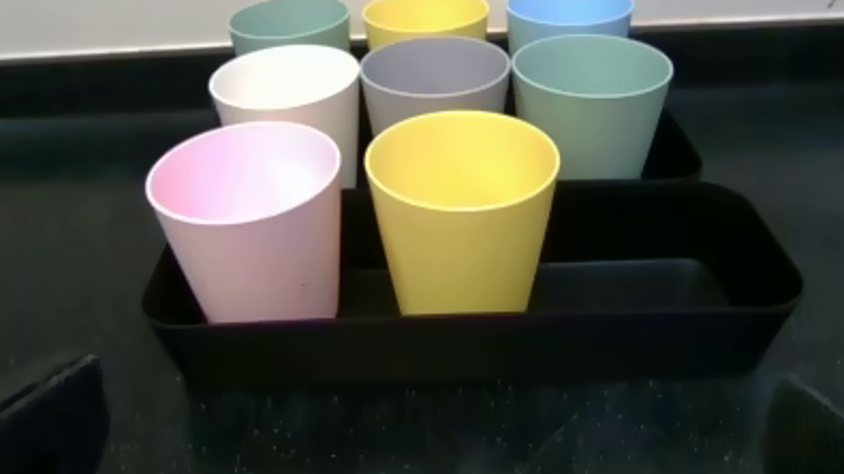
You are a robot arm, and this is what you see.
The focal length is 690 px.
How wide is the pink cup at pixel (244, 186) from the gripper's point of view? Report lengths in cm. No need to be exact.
7 centimeters

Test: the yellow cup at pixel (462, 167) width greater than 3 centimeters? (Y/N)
Y

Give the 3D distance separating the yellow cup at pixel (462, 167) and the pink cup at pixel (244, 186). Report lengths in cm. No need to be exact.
9 centimeters

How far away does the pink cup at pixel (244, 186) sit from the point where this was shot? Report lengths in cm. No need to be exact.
29 centimeters

